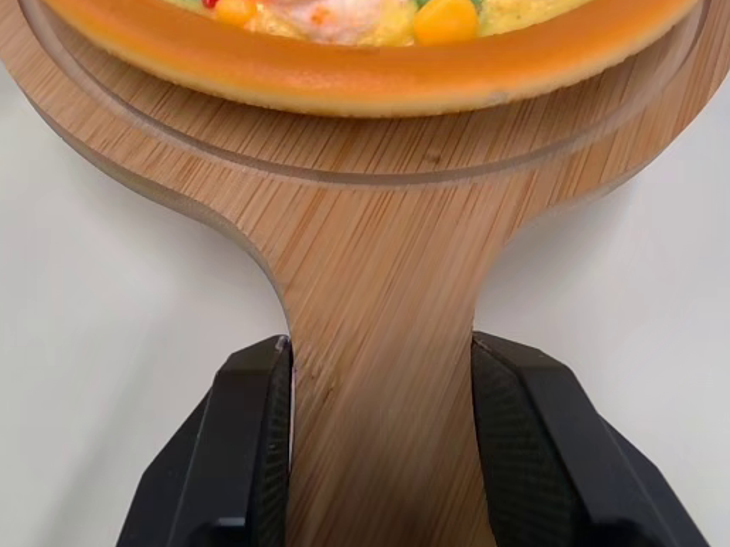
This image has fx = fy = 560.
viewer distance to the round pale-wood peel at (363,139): 109 mm
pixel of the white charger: No white charger visible
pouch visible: No
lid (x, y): Lid not found
